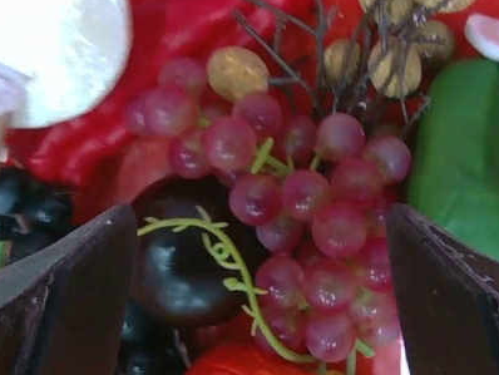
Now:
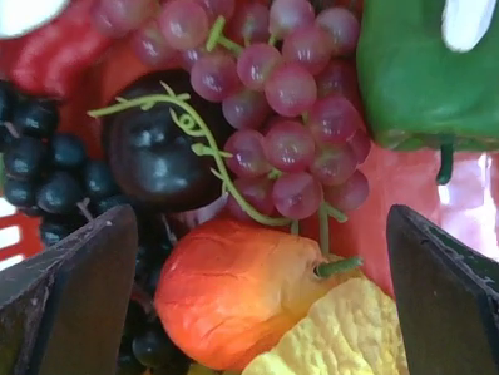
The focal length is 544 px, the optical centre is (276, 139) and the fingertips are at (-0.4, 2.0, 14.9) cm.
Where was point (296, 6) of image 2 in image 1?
[347, 129]
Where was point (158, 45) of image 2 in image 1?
[197, 158]
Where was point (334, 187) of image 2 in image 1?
[370, 328]
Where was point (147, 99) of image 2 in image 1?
[180, 222]
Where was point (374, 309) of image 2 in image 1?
out of view
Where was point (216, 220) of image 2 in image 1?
[238, 348]
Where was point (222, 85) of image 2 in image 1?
[262, 211]
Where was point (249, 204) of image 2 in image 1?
[278, 341]
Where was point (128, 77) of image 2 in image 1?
[154, 177]
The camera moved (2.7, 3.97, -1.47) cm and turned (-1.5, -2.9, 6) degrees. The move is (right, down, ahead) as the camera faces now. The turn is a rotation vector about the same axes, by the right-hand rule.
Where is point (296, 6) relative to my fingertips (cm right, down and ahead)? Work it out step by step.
Match in image 1: (347, 129)
Lens distortion: small
Without the rotation = (347, 129) rotated by (1.5, 2.9, -6) degrees = (373, 106)
Disparity in y = 106 − 6 = 100 px
Pixels from centre = 106 − 139 = -33 px
Depth = (focal length × move down − pixels from centre × move ahead) ÷ disparity = (544 × 3.97 − (-33) × (-1.47)) ÷ 100 = (2159.68 − 48.51) ÷ 100 = 2111.17 ÷ 100 = 21.1 cm
Right of the camera = (x − centre x) × depth ÷ focal length = (296 − 276) × 21.1 ÷ 544 = 0.8 cm
Down from the camera = (y − centre y) × depth ÷ focal length = (6 − 139) × 21.1 ÷ 544 = -5.2 cm
Offset = (right, down, depth) − fingertips = (0.8, -5.2, 21.1) − (-0.4, 2.0, 14.9) = (1.2, -7.2, 6.2) cm
Between the fingers? no
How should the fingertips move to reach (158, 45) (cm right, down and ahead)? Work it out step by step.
Match in image 1: (197, 158)
Lens distortion: small
Without the rotation = (197, 158) rotated by (1.5, 2.9, -6) degrees = (227, 150)
Disparity in y = 150 − 45 = 105 px
Pixels from centre = 150 − 139 = 11 px
Depth = (focal length × move down − pixels from centre × move ahead) ÷ disparity = (544 × 3.97 − 11 × (-1.47)) ÷ 105 = (2159.68 − (-16.17)) ÷ 105 = 2175.85 ÷ 105 = 20.7 cm
Right of the camera = (x − centre x) × depth ÷ focal length = (158 − 276) × 20.7 ÷ 544 = -4.5 cm
Down from the camera = (y − centre y) × depth ÷ focal length = (45 − 139) × 20.7 ÷ 544 = -3.6 cm
Offset = (right, down, depth) − fingertips = (-4.5, -3.6, 20.7) − (-0.4, 2.0, 14.9) = (-4.1, -5.6, 5.8) cm
Between the fingers? no
